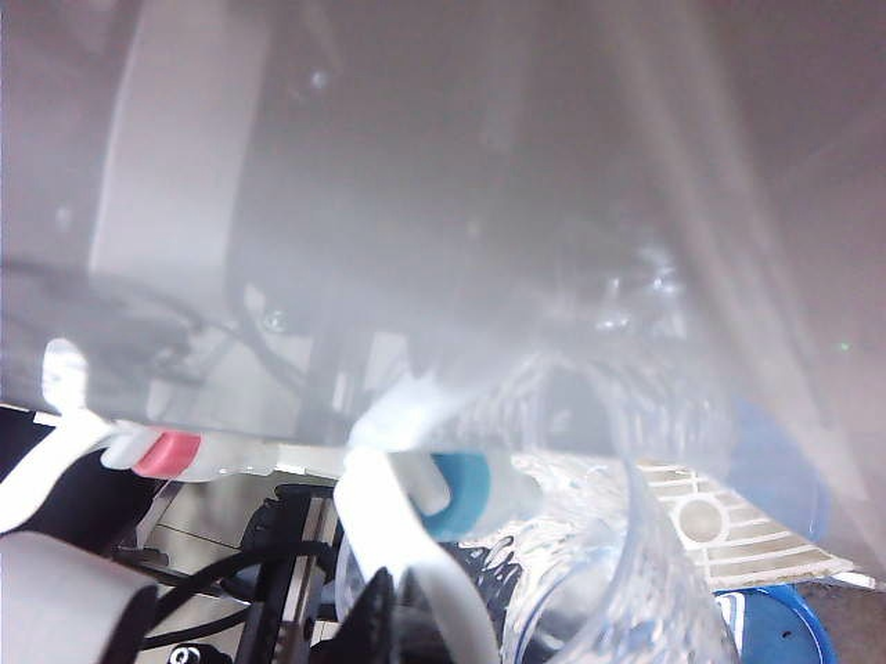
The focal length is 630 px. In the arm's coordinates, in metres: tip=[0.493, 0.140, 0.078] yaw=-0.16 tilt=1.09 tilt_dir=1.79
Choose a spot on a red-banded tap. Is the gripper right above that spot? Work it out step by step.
Red-banded tap: at (166, 448)
Going straight down, the gripper lands at: (397, 575)
Offset right in the image ≈ -0.107 m
Offset up in the image ≈ 0.036 m
Image right, in the arm's axes = (cos(yaw), sin(yaw)) = (cos(-0.16), sin(-0.16)) = (0.987, -0.159)
Image up, in the arm's axes = (-sin(yaw), cos(yaw)) = (0.159, 0.987)
Move = offset right * image right + offset up * image up = -0.107 * (0.987, -0.159) + 0.036 * (0.159, 0.987) = (-0.100, 0.053) m
Target = tip + move = (0.493, 0.140) + (-0.100, 0.053) = (0.393, 0.193) m
Length of the move = sqrt((-0.100)^2 + 0.053^2) = 0.113 m
Lined up (within 0.02 m)? 0.113 >= 0.02, so no
